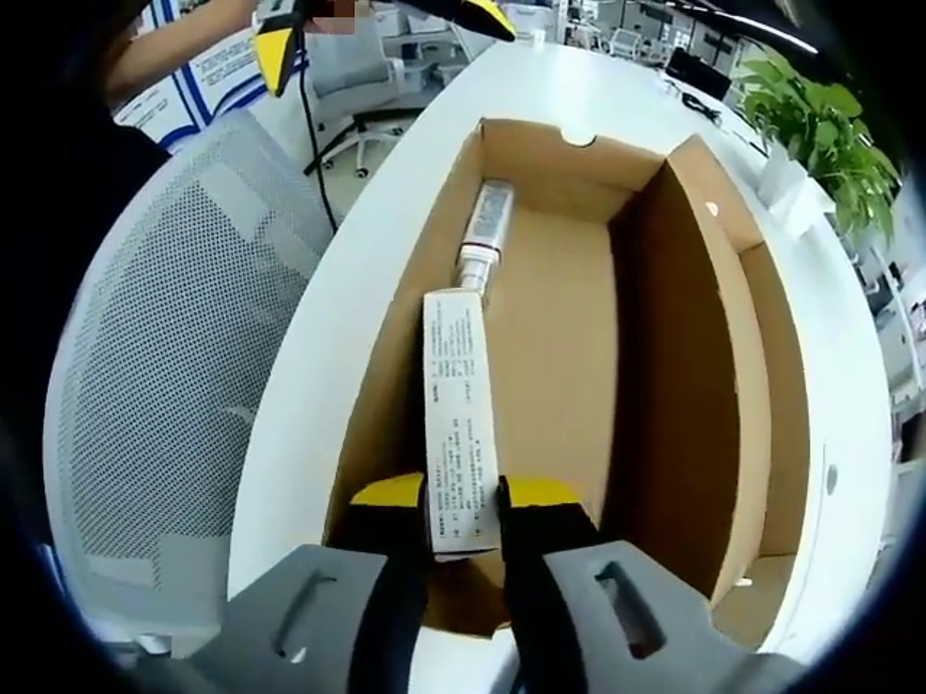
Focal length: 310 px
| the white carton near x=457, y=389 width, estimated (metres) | 0.027 |
